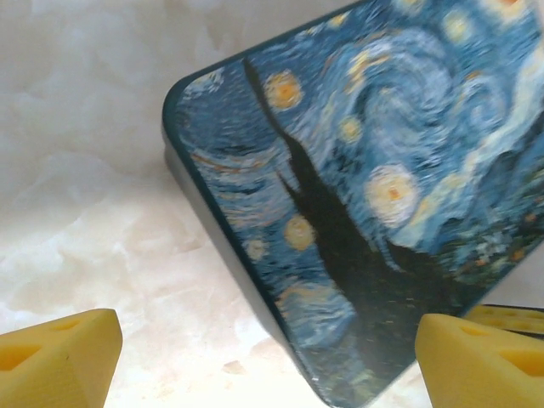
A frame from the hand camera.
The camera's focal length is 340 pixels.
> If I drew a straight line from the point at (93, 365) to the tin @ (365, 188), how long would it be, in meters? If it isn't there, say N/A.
0.099
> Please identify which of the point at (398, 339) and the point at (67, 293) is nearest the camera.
point at (398, 339)
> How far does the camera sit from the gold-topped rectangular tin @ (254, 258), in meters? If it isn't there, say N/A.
N/A
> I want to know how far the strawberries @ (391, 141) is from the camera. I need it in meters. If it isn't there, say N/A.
N/A
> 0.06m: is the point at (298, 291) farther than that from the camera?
Yep
